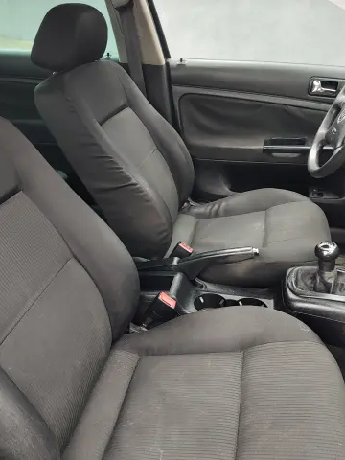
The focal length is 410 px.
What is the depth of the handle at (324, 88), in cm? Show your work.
Endpoints: (309, 86), (339, 88)
Physical span: about 10.4 cm
Span in the image = sqrt((339 - 309)^2 + (88 - 86)^2) = 30 px
Depth = focal length * physical span / span in the image = 410 * 10.4 / 30 = 142.1 cm
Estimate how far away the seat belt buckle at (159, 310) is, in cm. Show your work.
Endpoints: (171, 295), (146, 328)
Physical span: about 10.0 cm
Span in the image = sqrt((171 - 146)^2 + (328 - 295)^2) = 41 px
Depth = focal length * physical span / span in the image = 410 * 10.0 / 41 = 100.0 cm
